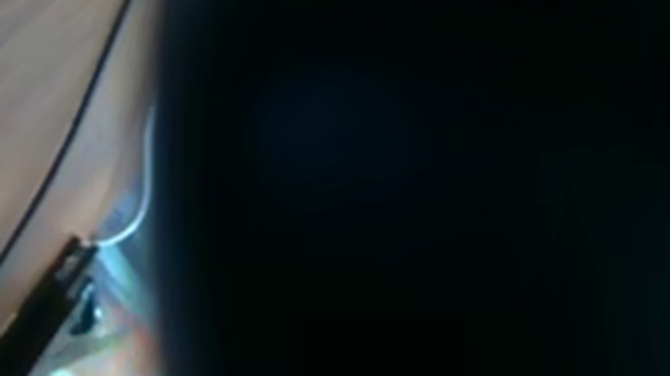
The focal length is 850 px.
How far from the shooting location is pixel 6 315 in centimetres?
53.4

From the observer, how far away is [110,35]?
429mm

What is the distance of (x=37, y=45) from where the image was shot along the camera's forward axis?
13.09 inches

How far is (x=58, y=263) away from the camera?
1.954ft

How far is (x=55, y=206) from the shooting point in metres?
0.508

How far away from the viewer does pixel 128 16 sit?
0.439 m

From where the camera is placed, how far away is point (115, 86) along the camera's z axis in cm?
49.3

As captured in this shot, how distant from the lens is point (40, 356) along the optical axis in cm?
56.4
